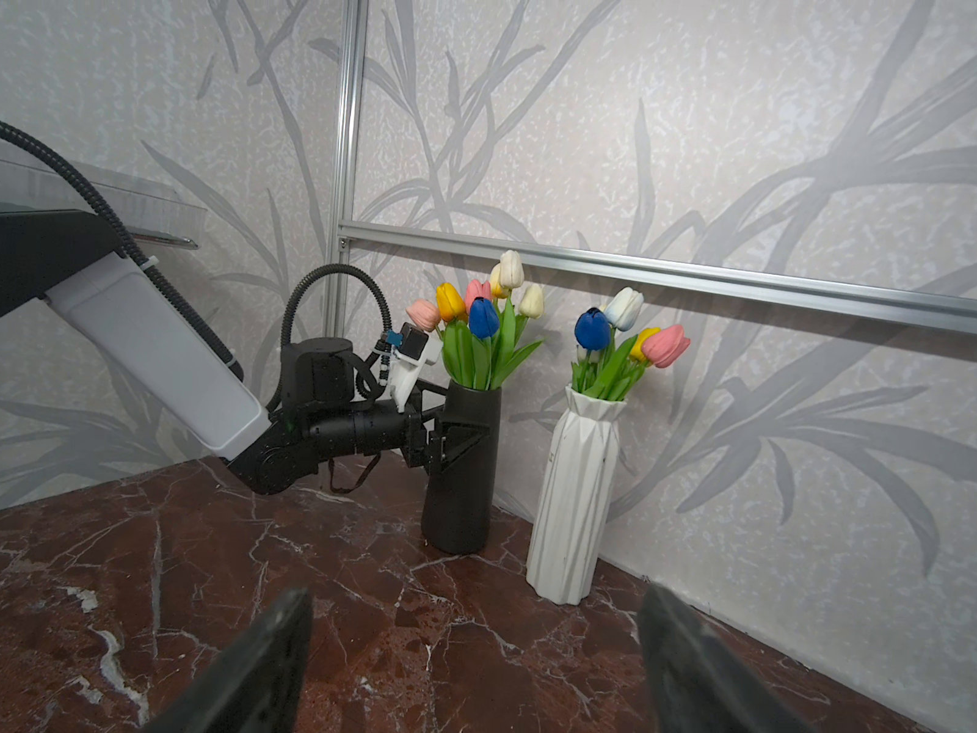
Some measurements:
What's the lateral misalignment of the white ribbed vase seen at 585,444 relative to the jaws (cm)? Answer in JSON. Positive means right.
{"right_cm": 13.1}
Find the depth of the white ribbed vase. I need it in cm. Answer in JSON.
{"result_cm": 45.7}
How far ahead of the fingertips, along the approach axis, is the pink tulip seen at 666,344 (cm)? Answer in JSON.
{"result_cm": 32.7}
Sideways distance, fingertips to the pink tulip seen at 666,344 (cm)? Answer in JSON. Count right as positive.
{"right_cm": 20.7}
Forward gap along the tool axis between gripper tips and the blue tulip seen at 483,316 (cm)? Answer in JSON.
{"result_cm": 39.5}
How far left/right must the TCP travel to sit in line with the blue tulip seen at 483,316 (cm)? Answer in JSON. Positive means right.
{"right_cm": 2.0}
